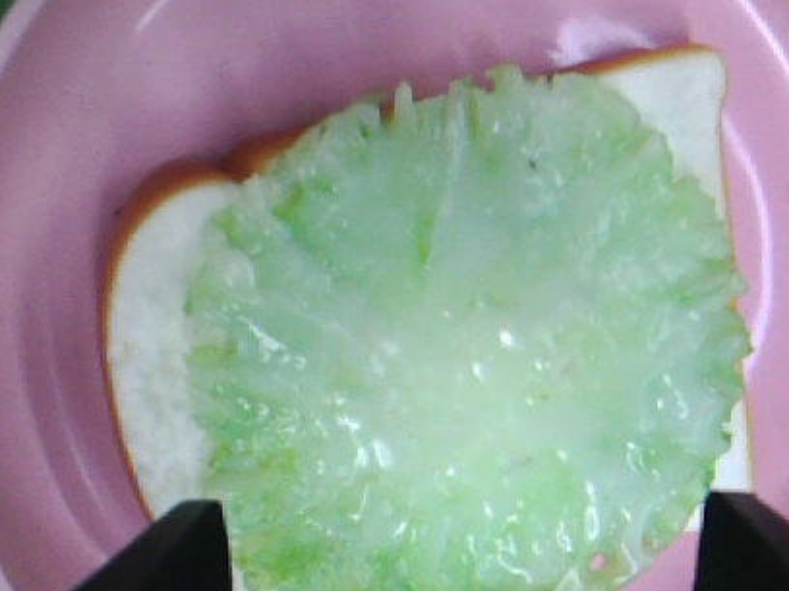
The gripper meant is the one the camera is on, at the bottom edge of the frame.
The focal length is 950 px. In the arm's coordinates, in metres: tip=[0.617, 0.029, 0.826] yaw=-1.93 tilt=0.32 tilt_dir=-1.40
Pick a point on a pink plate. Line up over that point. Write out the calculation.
Pink plate: at (190, 22)
Spot straight below the gripper: (355, 406)
Gap right in the picture ≈ -0.027 m
Gap up in the picture ≈ 0.072 m
Picture right, in the arm's axes = (cos(yaw), sin(yaw)) = (cos(-1.93), sin(-1.93)) = (-0.352, -0.936)
Picture up, in the arm's axes = (-sin(yaw), cos(yaw)) = (0.936, -0.352)
Move = gap right × picture right + gap up × picture up = -0.027 × (-0.352, -0.936) + 0.072 × (0.936, -0.352) = (0.077, 0.000) m
Target = tip + move = (0.617, 0.029) + (0.077, 0.000) = (0.694, 0.029) m
Distance to move = √(0.077² + 0.000²) = 0.077 m
Lined up to begin with (within 0.02 m)? 0.077 ≥ 0.02, so no
